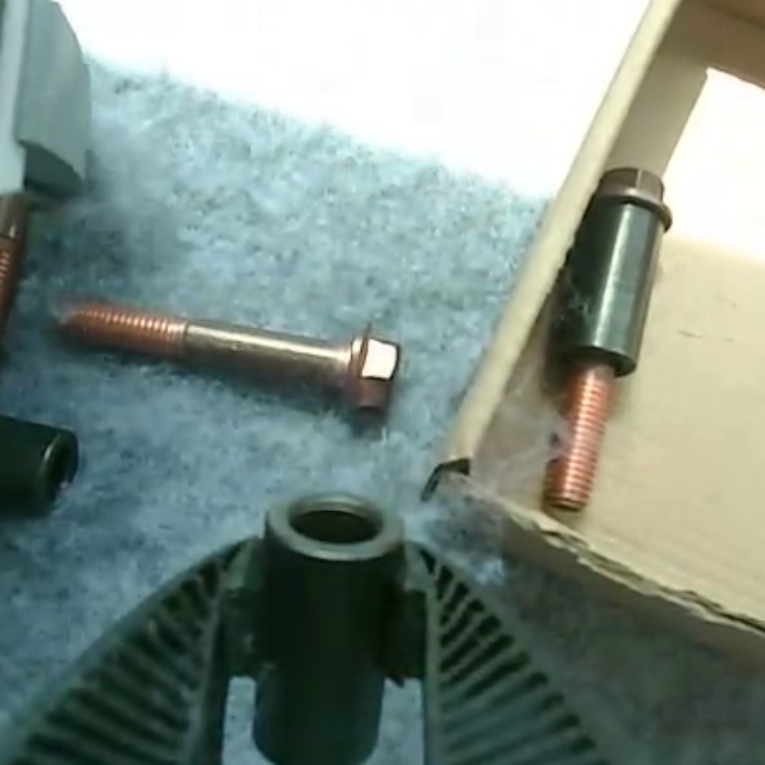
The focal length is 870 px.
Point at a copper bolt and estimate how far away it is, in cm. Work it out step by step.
Pixel: (357, 369)
Endpoints: (90, 304), (393, 378)
Size in the image = √((393 - 90)² + (378 - 304)²) = 312 px
True size ≈ 6.8 cm
Distance = focal length · true size / size in the image = 870 · 6.8 / 312 = 19.0 cm
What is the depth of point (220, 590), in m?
0.11
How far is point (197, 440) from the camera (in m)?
0.19
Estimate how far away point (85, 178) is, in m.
0.20
